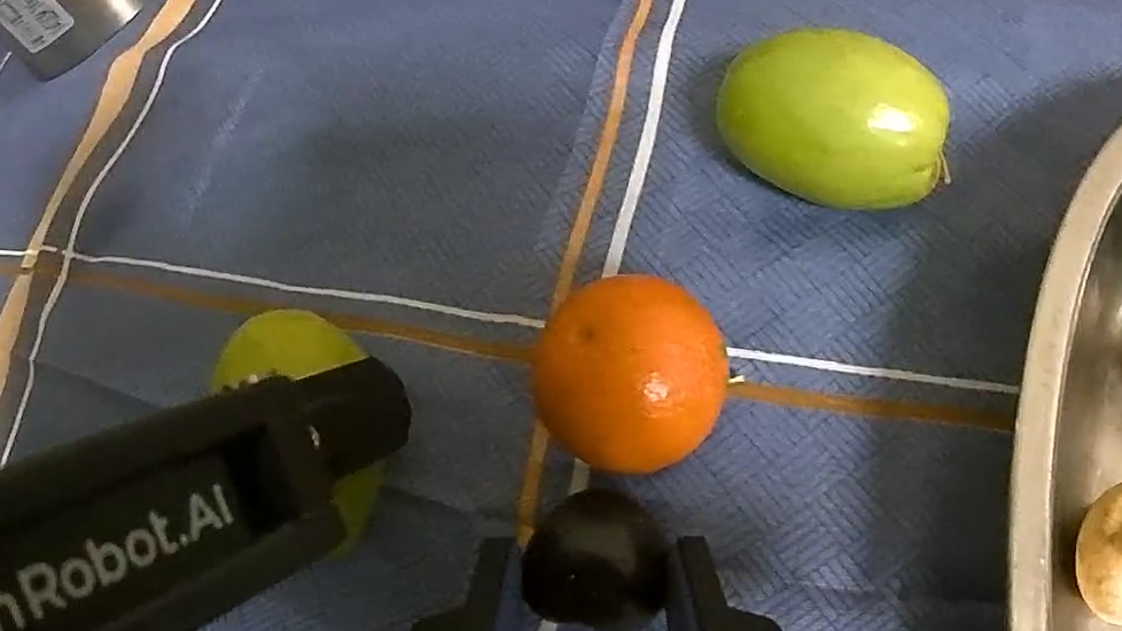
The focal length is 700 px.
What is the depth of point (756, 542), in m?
0.128
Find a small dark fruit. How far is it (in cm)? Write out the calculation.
Location: (592, 565)
Opposite edges: (585, 624), (609, 490)
Apparent span = √((609 − 585)² + (624 − 490)²) = 136 px
Real span ≈ 2.4 cm
Distance = focal length × real span / apparent span = 700 × 2.4 / 136 = 12.4 cm
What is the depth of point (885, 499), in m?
0.125
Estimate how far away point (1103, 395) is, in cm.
11.4
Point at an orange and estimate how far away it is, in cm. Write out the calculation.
Location: (631, 363)
Opposite edges: (630, 274), (630, 473)
Apparent span = 473 − 274 = 199 px
Real span ≈ 3.5 cm
Distance = focal length × real span / apparent span = 700 × 3.5 / 199 = 12.3 cm
